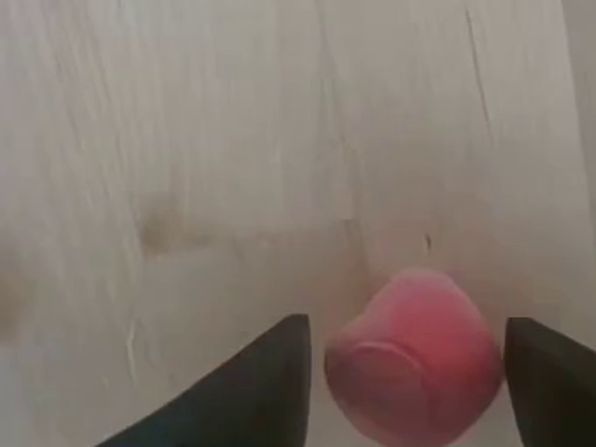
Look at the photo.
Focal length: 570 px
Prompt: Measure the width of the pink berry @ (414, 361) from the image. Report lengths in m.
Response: 0.03 metres

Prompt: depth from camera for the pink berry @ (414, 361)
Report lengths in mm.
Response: 98 millimetres

